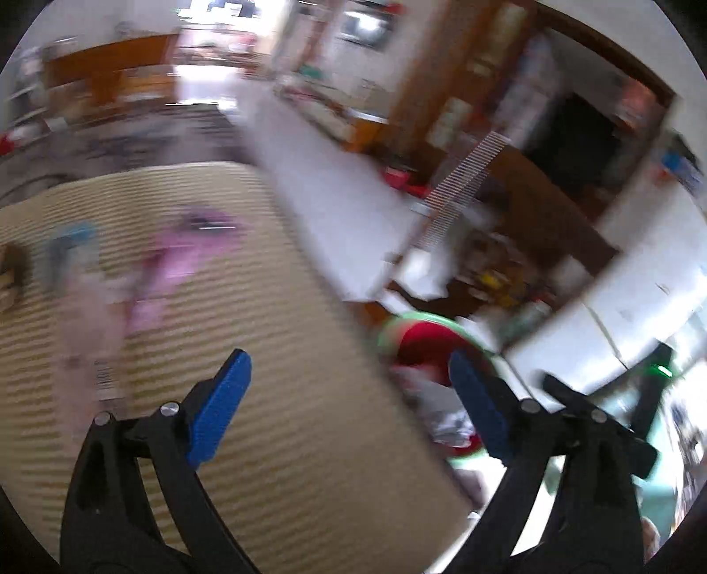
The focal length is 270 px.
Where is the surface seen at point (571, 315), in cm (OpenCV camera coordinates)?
(115.8, 20.3, 107.6)

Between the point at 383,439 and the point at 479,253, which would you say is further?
the point at 479,253

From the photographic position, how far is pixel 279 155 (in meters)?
1.95

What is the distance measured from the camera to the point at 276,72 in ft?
11.90

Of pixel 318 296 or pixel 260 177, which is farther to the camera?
pixel 260 177

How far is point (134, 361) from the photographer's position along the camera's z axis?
0.15 meters

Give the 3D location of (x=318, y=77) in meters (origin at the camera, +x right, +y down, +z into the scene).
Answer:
(-0.447, -2.688, 2.913)

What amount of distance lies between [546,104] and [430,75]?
1626 millimetres

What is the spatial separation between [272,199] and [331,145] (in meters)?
2.42

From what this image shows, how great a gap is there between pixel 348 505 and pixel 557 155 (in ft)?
13.15

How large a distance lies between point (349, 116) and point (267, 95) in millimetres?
1684

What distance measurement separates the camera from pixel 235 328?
210mm

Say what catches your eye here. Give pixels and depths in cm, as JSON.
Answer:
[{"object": "striped beige mat", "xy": [265, 353], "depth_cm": 20.6}]

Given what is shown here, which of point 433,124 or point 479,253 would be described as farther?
point 433,124

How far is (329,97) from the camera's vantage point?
2411mm

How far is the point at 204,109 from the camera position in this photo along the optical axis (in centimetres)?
47.2

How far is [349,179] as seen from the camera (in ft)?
6.78

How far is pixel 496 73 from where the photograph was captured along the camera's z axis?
1409 mm
